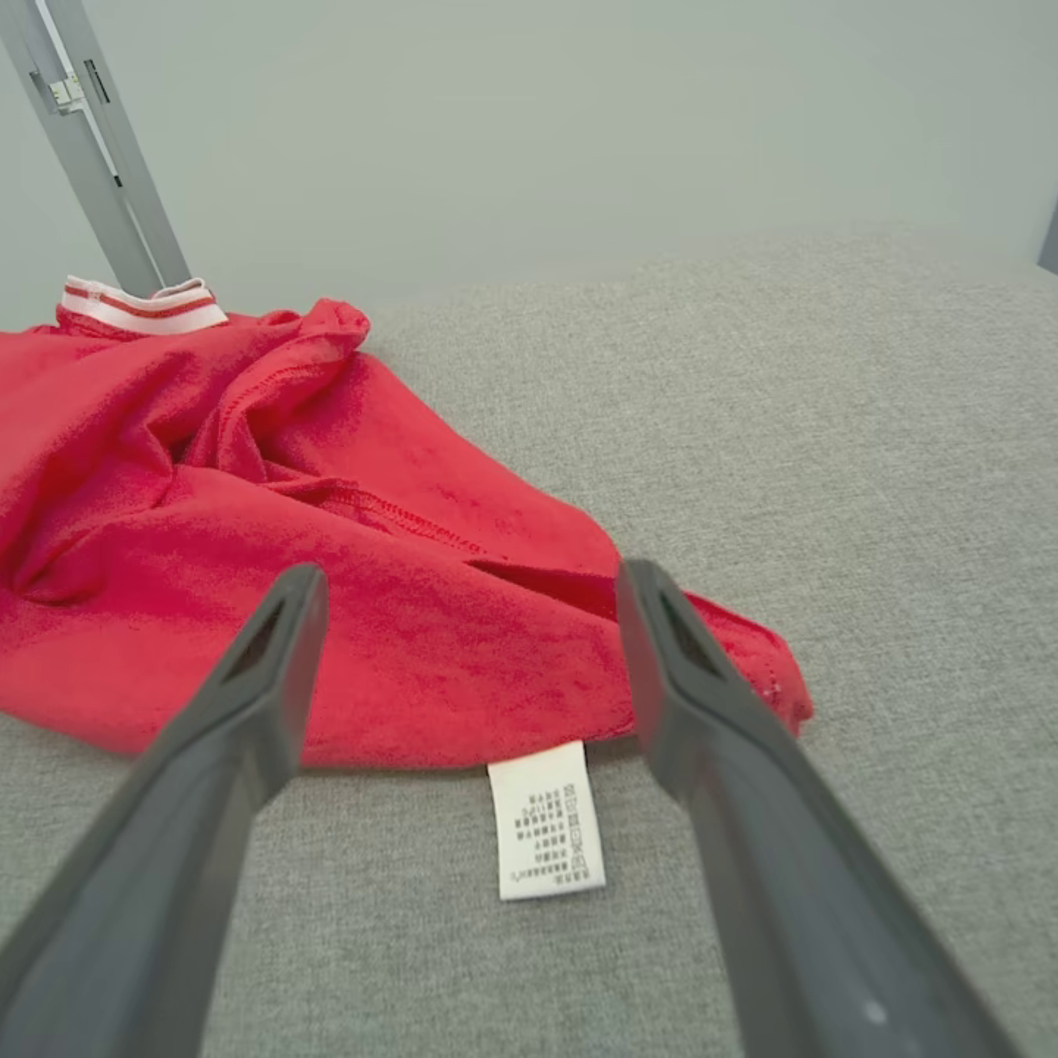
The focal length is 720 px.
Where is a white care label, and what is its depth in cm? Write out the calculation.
Position in the image: (538, 783)
Endpoints: (533, 755), (553, 895)
Apparent size = sqrt((553 - 533)^2 + (895 - 755)^2) = 141 px
Real size ≈ 3.3 cm
Distance = focal length * real size / apparent size = 720 * 3.3 / 141 = 16.9 cm
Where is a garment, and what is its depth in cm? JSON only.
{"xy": [166, 445], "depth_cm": 25.2}
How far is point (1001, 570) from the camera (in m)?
0.21
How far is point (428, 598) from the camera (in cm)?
20.0
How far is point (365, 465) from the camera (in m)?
0.27
